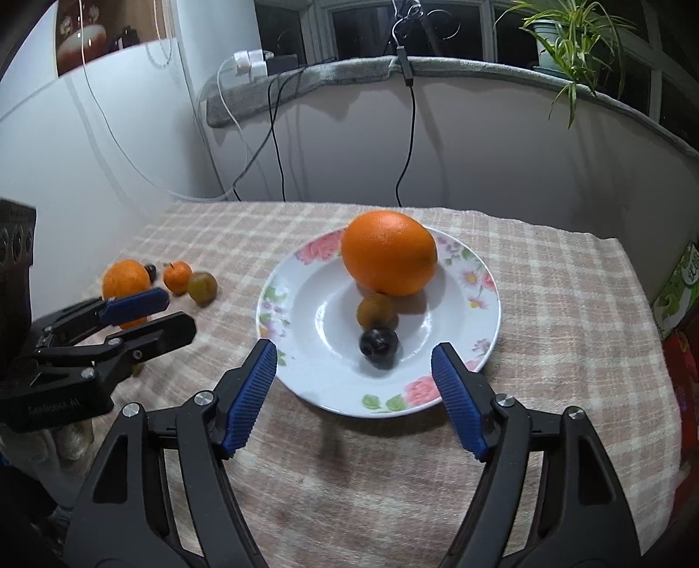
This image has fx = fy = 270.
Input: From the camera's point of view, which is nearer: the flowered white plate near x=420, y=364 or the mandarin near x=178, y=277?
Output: The flowered white plate is nearer the lens.
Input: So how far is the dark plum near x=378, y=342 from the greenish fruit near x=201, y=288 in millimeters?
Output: About 184 mm apart.
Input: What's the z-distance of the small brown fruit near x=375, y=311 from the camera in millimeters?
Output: 188 mm.
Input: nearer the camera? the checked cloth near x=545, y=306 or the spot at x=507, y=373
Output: The spot at x=507, y=373 sits closer.
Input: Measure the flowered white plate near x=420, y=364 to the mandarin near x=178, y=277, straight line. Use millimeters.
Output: About 260 mm, straight-line.
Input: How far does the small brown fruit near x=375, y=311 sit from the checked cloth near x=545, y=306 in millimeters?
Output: Just about 157 mm.
